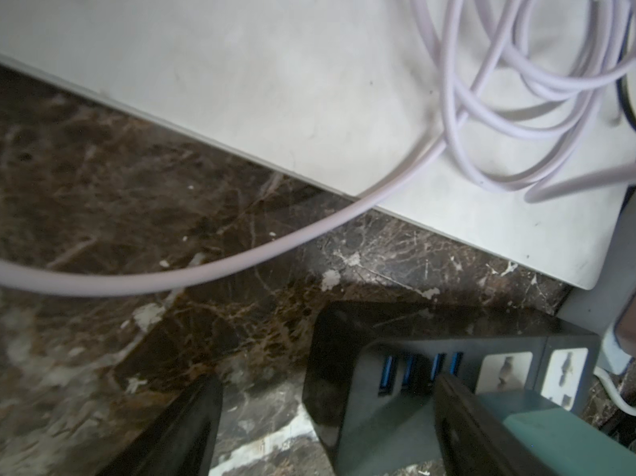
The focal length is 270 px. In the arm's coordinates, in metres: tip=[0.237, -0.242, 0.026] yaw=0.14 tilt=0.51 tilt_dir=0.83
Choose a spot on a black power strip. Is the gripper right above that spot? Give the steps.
Black power strip: pixel (413, 345)
Going straight down, the gripper lands at: (324, 388)
Gap right in the picture: about 0.027 m
Gap up in the picture: about 0.016 m
Picture right, in the arm's axes = (cos(yaw), sin(yaw)) = (cos(0.14), sin(0.14)) = (0.990, 0.140)
Picture up, in the arm's axes = (-sin(yaw), cos(yaw)) = (-0.140, 0.990)
Move = gap right * picture right + gap up * picture up = 0.027 * (0.990, 0.140) + 0.016 * (-0.140, 0.990) = (0.024, 0.020) m
Target = tip + move = (0.237, -0.242) + (0.024, 0.020) = (0.261, -0.222) m
Distance to move = sqrt(0.024^2 + 0.020^2) = 0.031 m
Lined up (within 0.02 m)? 0.031 >= 0.02, so no
